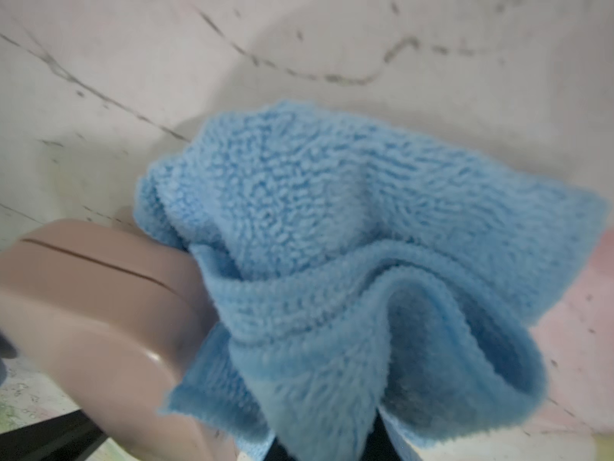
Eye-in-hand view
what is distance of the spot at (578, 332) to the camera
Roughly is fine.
About 3 inches
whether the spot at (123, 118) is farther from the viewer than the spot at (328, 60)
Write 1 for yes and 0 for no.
1
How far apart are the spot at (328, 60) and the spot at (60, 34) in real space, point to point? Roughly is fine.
About 3 inches
